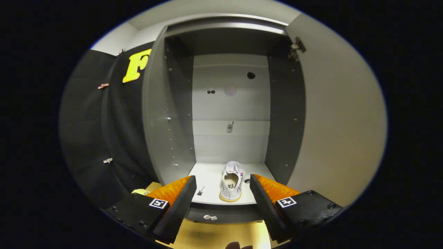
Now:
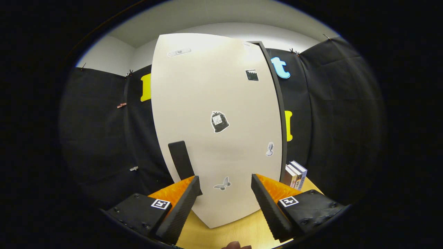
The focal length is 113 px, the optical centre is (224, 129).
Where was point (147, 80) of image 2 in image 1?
[138, 59]
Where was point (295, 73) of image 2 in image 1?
hidden
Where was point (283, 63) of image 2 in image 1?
hidden
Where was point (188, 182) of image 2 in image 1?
on the gripper
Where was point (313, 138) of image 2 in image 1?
hidden
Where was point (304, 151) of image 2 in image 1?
hidden
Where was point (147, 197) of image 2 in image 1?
on the gripper
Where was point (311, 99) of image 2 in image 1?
hidden
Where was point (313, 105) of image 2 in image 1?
hidden
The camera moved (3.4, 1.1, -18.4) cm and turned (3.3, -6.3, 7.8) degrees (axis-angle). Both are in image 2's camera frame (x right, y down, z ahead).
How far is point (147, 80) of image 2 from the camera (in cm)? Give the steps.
Same point in image 1: (138, 59)
Lens distortion: too large to triangulate
Estimated depth ≈ 70.3 cm
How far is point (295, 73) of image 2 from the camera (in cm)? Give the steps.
Same point in image 1: hidden, so can't triangulate
Estimated depth ≈ 77.9 cm
